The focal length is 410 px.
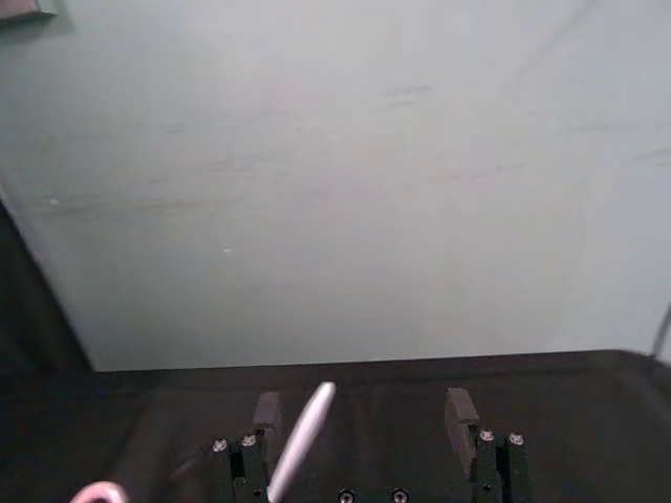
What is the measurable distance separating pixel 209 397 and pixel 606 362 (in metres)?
0.458

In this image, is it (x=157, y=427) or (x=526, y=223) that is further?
(x=526, y=223)

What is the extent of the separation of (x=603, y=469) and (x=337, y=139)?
56.5 cm

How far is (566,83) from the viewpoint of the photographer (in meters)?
0.632

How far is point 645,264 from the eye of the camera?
0.750 metres

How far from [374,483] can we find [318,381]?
0.479ft

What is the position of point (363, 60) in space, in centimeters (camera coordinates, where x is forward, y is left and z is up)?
(64.5, -4.5, 30.2)

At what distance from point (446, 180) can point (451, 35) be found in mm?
227

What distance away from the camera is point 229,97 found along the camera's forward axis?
69.0 centimetres

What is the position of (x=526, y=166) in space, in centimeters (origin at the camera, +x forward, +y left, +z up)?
(69.2, -32.3, 14.6)

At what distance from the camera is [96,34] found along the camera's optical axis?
0.666 m

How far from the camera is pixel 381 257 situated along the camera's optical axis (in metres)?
0.791

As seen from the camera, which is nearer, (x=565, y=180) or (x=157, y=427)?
(x=157, y=427)

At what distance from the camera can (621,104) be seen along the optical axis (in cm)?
63.7

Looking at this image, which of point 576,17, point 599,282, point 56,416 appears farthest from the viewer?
point 599,282

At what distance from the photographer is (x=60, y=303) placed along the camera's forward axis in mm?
906

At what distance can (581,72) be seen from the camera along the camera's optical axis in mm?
624

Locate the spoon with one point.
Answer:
(302, 438)
